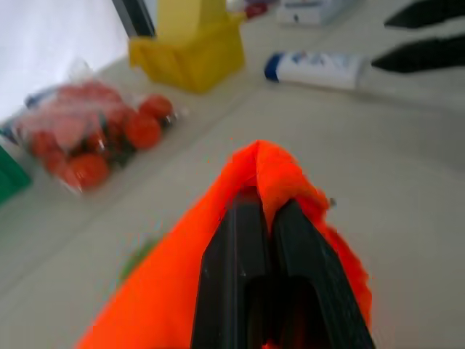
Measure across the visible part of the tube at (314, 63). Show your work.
Actual size ≈ 4.0 cm
Edges: (313, 85), (316, 52)
Size in the image = √((316 - 313)² + (85 - 52)²) = 33 px
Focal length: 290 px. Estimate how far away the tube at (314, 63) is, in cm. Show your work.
Depth = focal length × actual size / size in the image = 290 × 4.0 / 33 = 35.2 cm
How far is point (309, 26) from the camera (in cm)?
50.9
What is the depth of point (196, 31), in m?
0.388
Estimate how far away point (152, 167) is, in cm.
30.9
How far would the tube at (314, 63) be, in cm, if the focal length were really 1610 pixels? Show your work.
Depth = focal length × actual size / size in the image = 1610 × 4.0 / 33 = 195.2 cm
